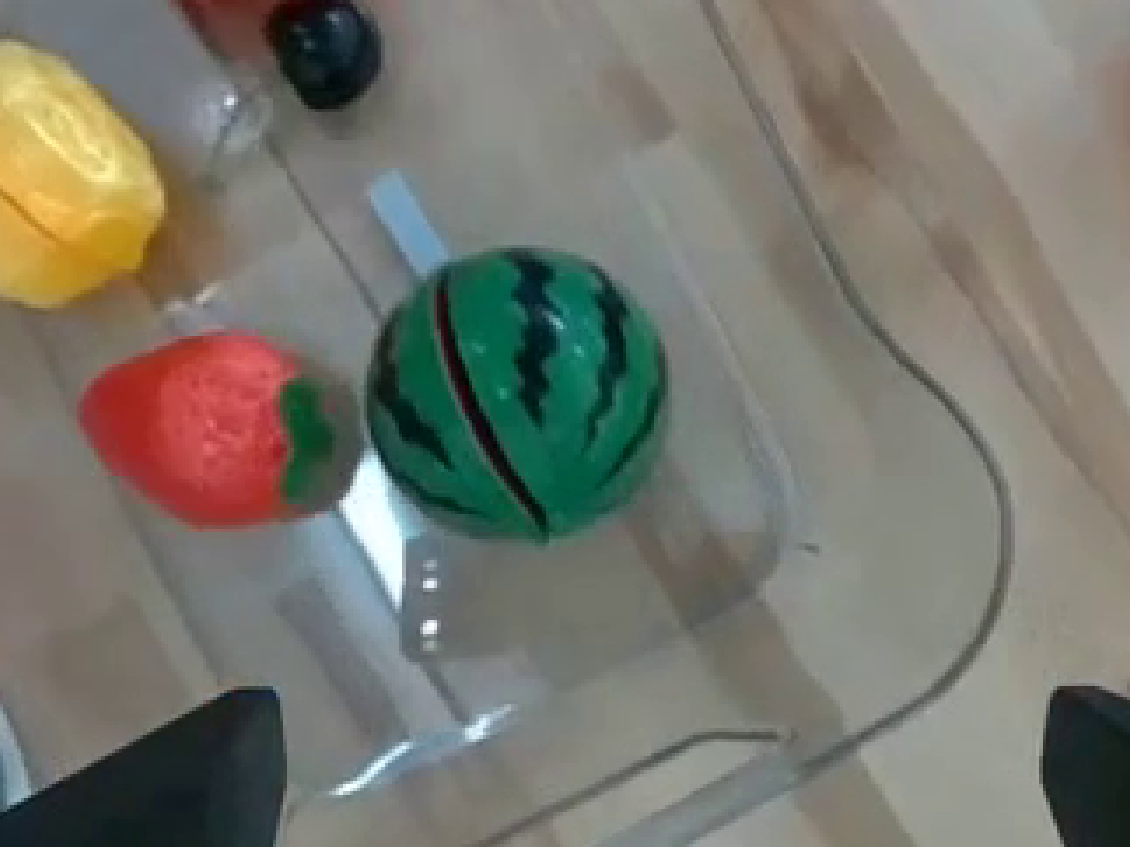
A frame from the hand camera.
- Compared with panning left, does panning the camera right carry less or more chance of the red strawberry located at 211,428 blocking the middle of the view?
- less
- If the striped green ball were moved slightly leftward in the frame, would it get farther from the red strawberry located at 211,428 in the image?
- no
